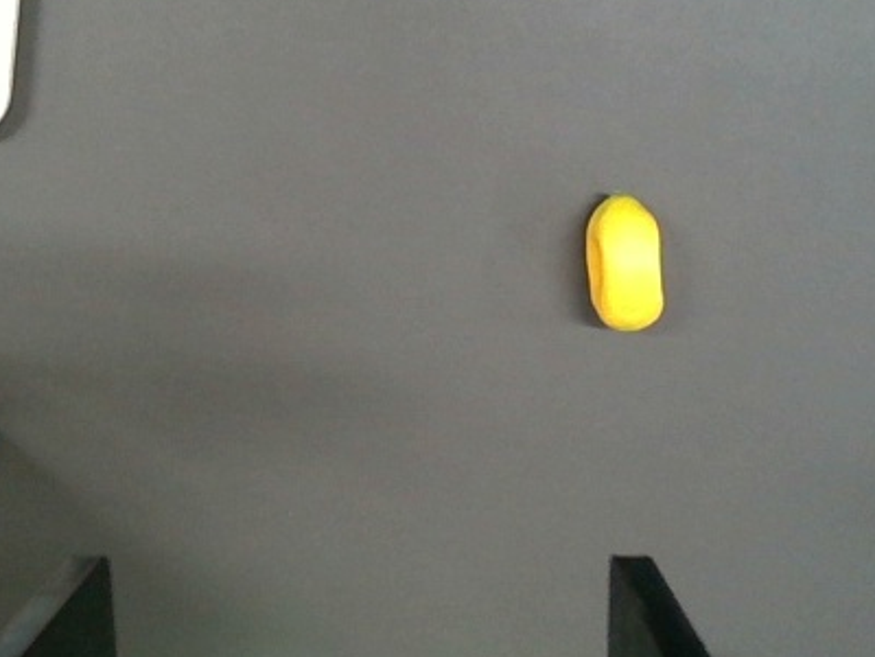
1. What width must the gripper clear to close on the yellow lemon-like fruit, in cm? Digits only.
4.3
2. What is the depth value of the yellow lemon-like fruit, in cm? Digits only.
50.6
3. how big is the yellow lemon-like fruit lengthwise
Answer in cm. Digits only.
8.2
